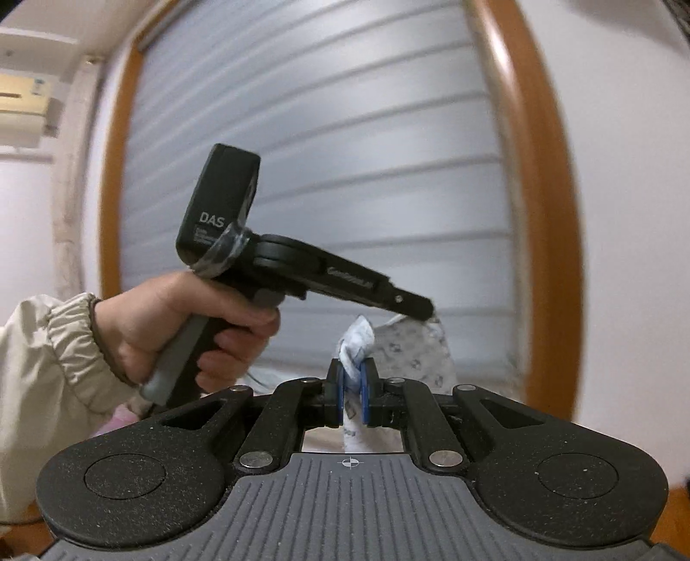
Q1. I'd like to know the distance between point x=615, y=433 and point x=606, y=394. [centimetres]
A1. 6.3 centimetres

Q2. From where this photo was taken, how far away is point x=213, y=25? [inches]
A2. 29.2 inches

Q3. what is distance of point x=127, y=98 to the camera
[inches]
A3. 40.4 inches

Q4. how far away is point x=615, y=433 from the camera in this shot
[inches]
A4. 11.4 inches

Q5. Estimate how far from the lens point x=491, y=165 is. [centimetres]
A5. 41.5 centimetres

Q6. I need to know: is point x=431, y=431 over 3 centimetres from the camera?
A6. Yes

